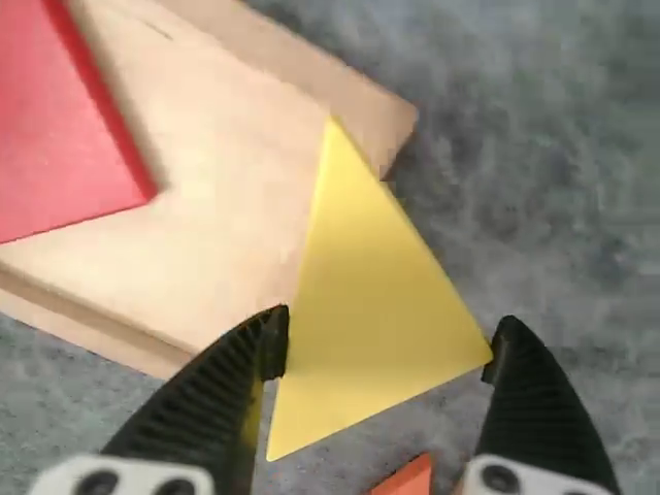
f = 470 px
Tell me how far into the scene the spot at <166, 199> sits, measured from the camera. 14.6 cm, roughly.
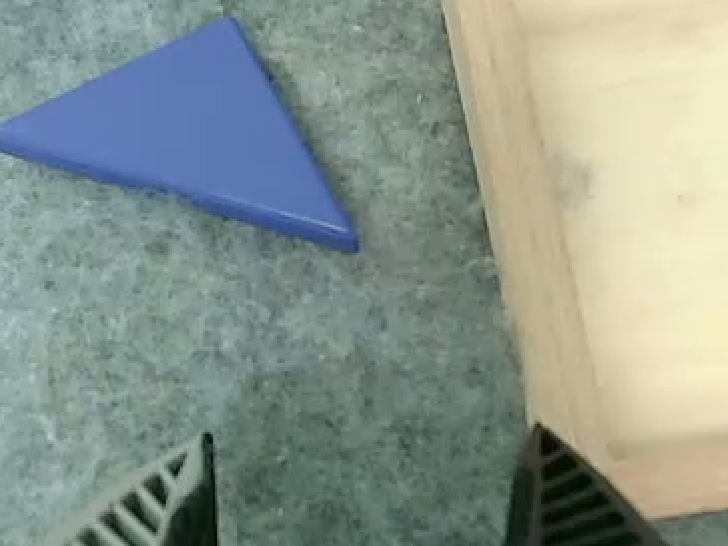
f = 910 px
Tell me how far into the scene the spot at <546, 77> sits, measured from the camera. 13.8 cm, roughly.
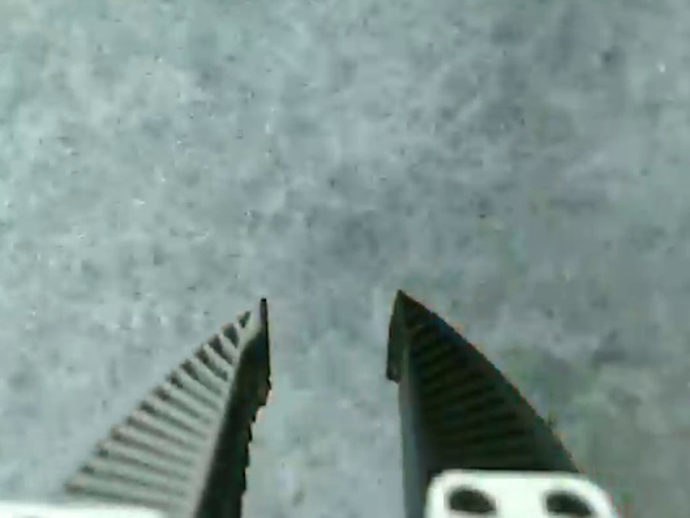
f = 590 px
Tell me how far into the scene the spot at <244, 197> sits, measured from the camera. 13.6 cm, roughly.
